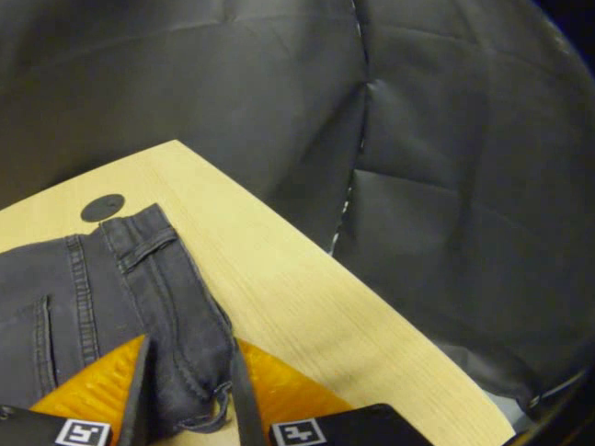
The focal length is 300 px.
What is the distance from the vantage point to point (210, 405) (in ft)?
0.353

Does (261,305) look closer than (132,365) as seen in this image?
No

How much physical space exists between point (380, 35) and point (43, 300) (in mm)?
674

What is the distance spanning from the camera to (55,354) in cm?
11.0

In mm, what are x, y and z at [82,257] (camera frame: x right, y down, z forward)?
(-163, 31, 182)

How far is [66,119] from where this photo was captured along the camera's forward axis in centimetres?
28.7

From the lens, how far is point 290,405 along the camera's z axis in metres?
0.084

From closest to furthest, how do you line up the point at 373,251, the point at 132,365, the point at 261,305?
the point at 132,365
the point at 261,305
the point at 373,251

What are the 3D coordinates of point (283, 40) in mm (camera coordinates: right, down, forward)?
(9, -343, 414)

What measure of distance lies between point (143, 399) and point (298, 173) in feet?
1.708

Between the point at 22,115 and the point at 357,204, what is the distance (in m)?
0.704

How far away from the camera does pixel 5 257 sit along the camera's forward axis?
16.9cm

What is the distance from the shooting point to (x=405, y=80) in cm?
49.7

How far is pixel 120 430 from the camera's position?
2.14 inches

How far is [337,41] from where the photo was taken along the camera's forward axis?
1.512 feet

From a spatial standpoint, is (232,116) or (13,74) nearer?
(13,74)

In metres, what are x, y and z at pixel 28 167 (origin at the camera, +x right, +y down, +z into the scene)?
(-0.367, -0.096, 0.279)

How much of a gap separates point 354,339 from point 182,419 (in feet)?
0.325

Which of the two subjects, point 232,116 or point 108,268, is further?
point 232,116

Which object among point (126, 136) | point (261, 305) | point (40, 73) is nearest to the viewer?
point (261, 305)

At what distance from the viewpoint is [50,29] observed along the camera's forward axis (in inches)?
7.72

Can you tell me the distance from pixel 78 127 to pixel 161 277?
1.041 feet

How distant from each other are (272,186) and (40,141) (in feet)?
1.308
